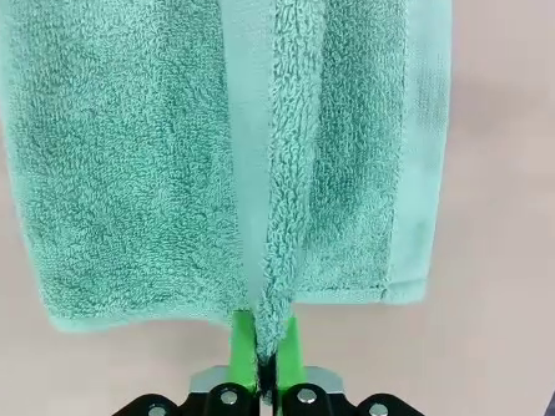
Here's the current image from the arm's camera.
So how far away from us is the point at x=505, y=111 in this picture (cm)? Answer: It's 16.9 centimeters away.
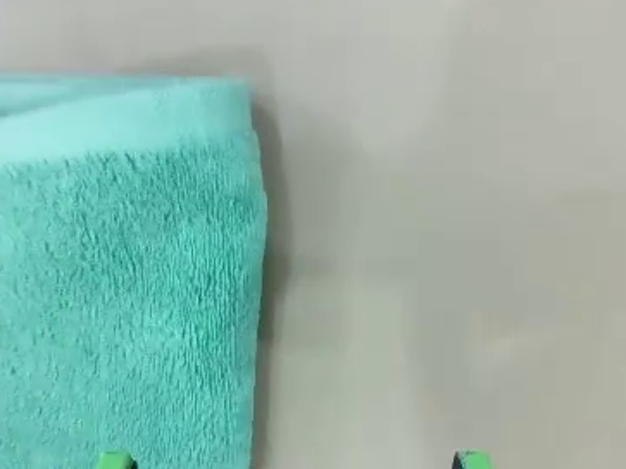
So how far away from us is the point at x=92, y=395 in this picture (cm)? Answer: It's 22.7 centimeters away.
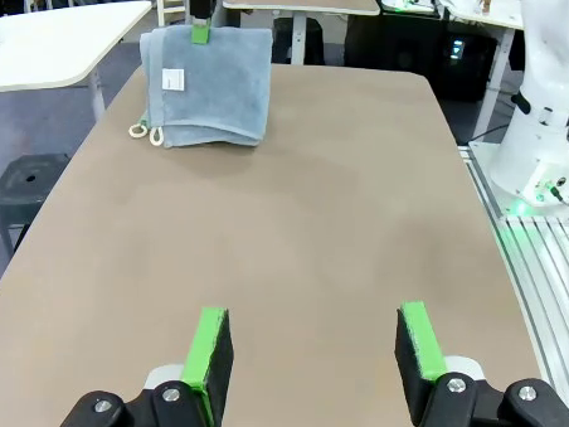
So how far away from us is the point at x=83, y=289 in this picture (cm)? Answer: It's 46.8 centimeters away.
